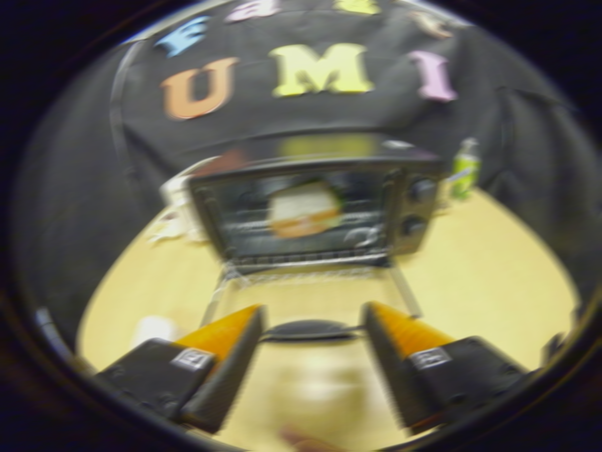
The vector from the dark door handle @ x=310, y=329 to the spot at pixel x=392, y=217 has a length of 19.8 cm.
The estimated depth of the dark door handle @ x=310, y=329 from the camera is 21.6 cm.
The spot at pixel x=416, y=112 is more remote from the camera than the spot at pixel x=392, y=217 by 34.7 cm.
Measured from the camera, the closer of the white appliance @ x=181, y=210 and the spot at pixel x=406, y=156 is the spot at pixel x=406, y=156.
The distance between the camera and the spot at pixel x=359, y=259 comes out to 28.7 cm.
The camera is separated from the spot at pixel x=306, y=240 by 29.7 cm.
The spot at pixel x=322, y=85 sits 59.6 cm from the camera.
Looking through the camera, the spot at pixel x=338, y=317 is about 23.5 cm away.
